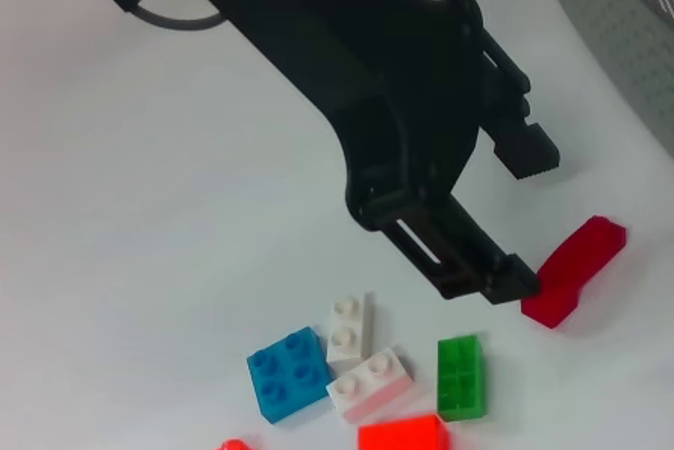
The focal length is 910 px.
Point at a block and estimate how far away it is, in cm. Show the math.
Location: (576, 268)
Edges: (533, 319), (609, 221)
Size in the image = sqrt((609 - 533)^2 + (319 - 221)^2) = 124 px
Real size: about 4.9 cm
Depth = focal length * real size / size in the image = 910 * 4.9 / 124 = 36.0 cm
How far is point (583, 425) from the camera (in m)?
0.329
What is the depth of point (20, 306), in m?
0.482
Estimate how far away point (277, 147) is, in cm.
46.9
